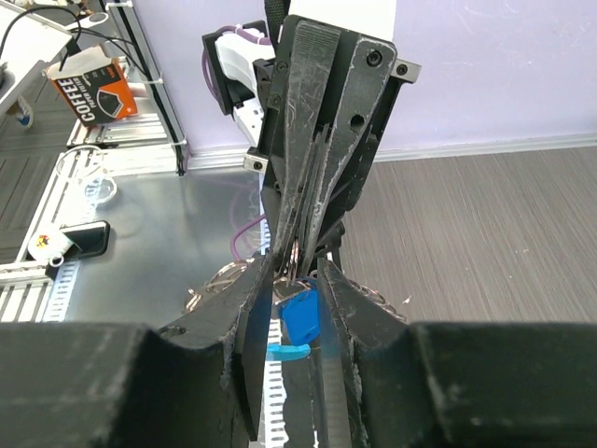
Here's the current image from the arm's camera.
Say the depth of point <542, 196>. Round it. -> 0.72 meters.
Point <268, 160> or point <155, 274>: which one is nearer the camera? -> Point <268, 160>.
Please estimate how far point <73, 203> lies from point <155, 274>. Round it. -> 0.27 meters.
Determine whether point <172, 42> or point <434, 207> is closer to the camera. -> Point <172, 42>.
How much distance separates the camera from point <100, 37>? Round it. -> 0.56 meters.
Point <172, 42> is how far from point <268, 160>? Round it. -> 0.50 meters.
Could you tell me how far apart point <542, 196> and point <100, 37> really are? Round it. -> 0.84 meters.
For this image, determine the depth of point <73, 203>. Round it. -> 0.75 meters.
